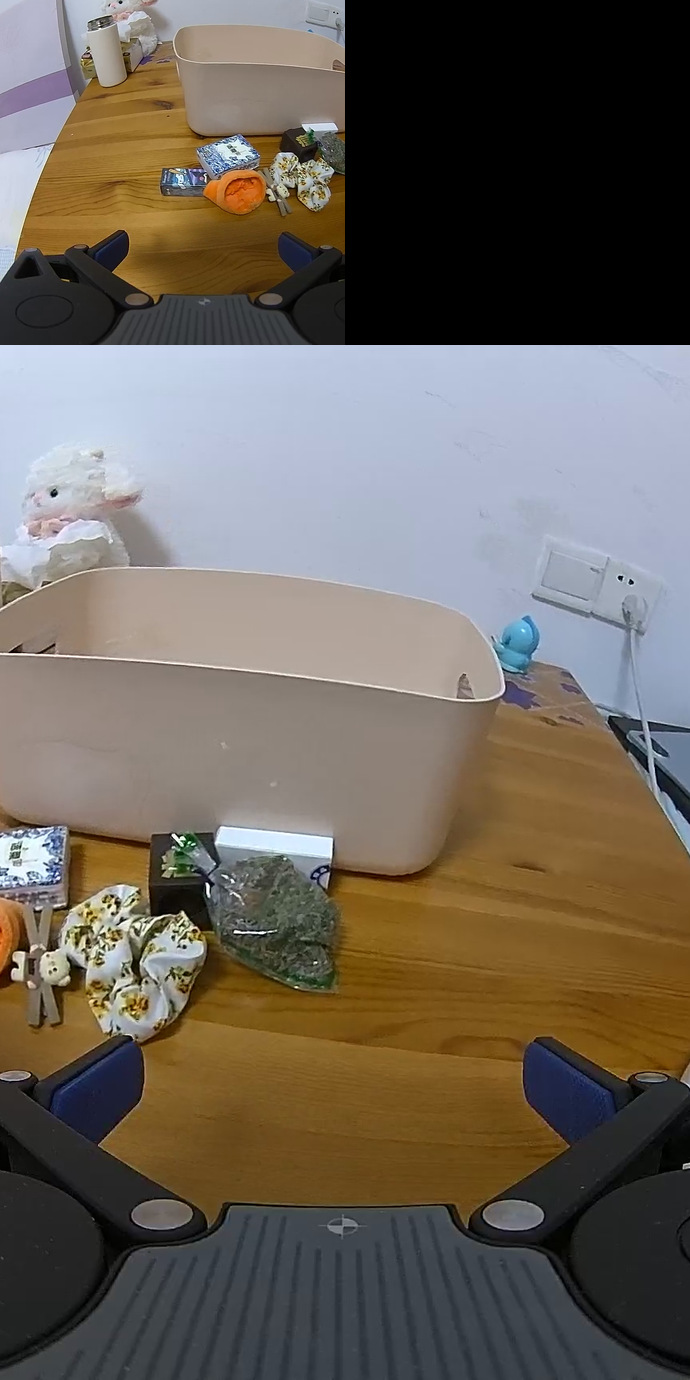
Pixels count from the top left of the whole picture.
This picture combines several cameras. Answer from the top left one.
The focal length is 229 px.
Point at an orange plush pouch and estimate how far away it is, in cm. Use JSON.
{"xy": [239, 193], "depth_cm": 23.7}
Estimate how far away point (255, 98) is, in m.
0.251
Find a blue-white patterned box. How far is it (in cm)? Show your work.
Location: (227, 155)
Endpoints: (200, 164), (255, 149)
Size in pixels = sqrt((255 - 200)**2 + (164 - 149)**2) = 57 px
True size ~ 6.7 cm
Depth = focal length * true size / size in pixels = 229 * 6.7 / 57 = 26.9 cm
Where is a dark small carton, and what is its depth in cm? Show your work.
Location: (182, 182)
Endpoints: (160, 182), (207, 182)
Size in pixels = 207 - 160 = 47 px
True size ~ 4.9 cm
Depth = focal length * true size / size in pixels = 229 * 4.9 / 47 = 23.9 cm
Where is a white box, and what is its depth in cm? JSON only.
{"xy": [320, 128], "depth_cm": 28.1}
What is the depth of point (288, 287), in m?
0.066
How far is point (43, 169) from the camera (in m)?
0.281
